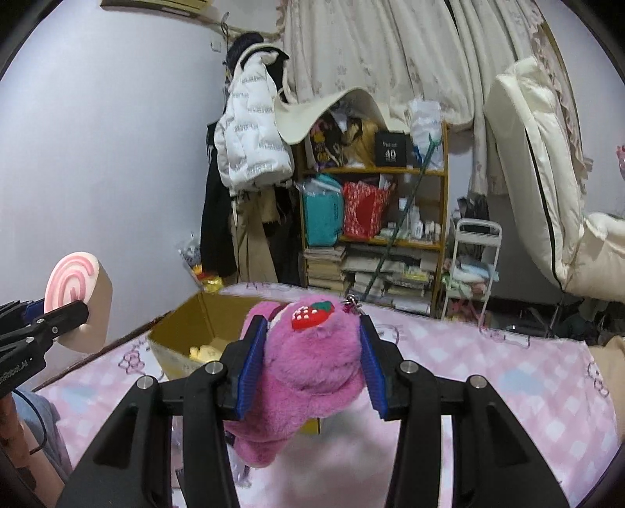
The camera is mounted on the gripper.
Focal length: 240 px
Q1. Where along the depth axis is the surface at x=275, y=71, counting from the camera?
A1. Depth: 1.000 meters.

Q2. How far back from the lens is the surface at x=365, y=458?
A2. I'd say 0.210 meters.

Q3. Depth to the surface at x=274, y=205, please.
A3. I'd say 1.226 meters.

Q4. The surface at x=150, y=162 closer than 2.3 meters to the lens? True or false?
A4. True

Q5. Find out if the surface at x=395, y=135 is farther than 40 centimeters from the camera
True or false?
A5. True

